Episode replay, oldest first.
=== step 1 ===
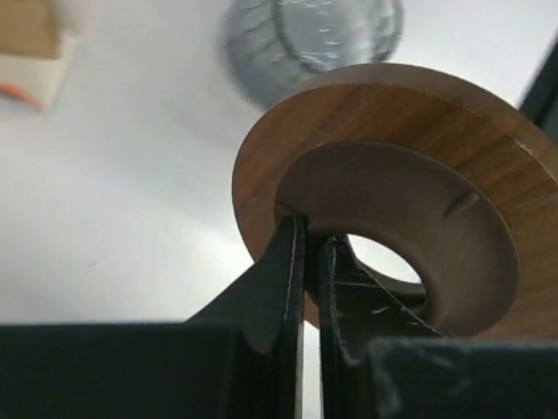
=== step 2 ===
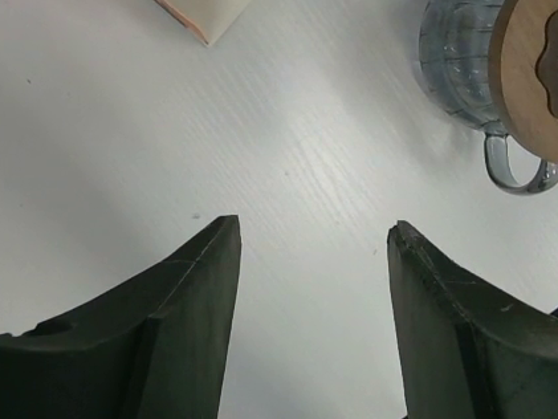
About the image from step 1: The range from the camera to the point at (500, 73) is 41.5 cm.
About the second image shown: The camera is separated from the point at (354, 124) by 31.7 cm.
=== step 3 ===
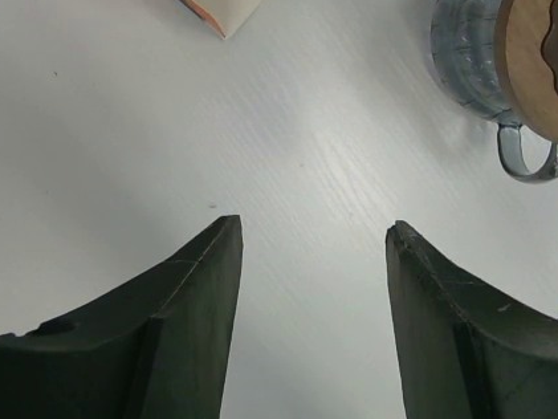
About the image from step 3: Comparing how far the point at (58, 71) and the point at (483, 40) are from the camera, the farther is the point at (58, 71).
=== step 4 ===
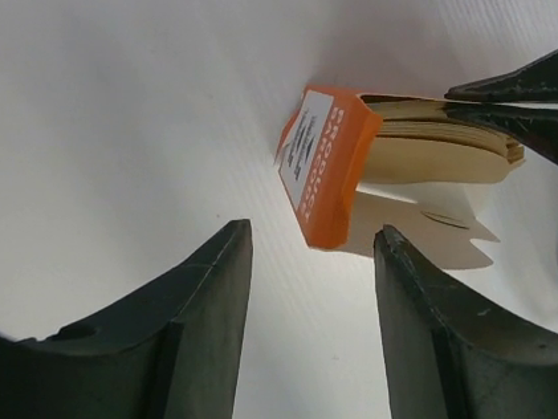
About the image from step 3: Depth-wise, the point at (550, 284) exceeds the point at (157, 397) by 28.4 cm.
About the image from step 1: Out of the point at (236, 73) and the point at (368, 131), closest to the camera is the point at (368, 131).
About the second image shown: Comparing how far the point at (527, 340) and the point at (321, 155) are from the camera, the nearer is the point at (527, 340).
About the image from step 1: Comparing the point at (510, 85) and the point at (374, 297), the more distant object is the point at (510, 85).
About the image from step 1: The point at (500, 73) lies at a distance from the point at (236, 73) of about 22.2 cm.
